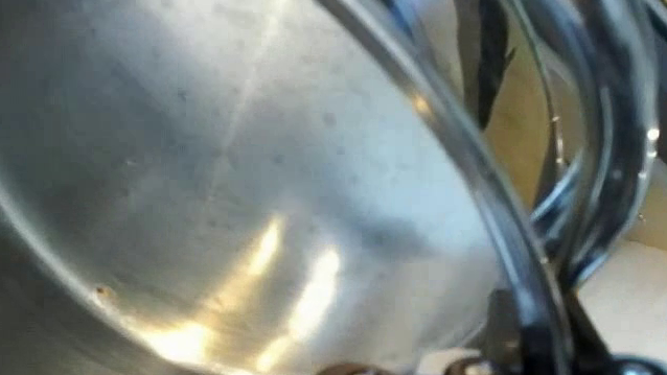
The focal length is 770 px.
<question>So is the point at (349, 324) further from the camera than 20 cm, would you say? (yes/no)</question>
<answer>Yes</answer>
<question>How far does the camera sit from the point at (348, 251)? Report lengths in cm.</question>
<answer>The distance from the camera to the point at (348, 251) is 24.4 cm.</answer>
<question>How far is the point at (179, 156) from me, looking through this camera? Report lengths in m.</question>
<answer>From where the picture was taken, the point at (179, 156) is about 0.251 m away.</answer>
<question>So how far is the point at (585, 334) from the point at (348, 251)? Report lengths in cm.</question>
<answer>The segment joining the point at (585, 334) and the point at (348, 251) has a length of 11.2 cm.</answer>
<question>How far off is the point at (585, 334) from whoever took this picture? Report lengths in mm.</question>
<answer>The point at (585, 334) lies at roughly 140 mm from the camera.</answer>
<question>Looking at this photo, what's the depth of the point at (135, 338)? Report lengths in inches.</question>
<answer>Relative to the camera, the point at (135, 338) sits at a depth of 11.0 in.</answer>
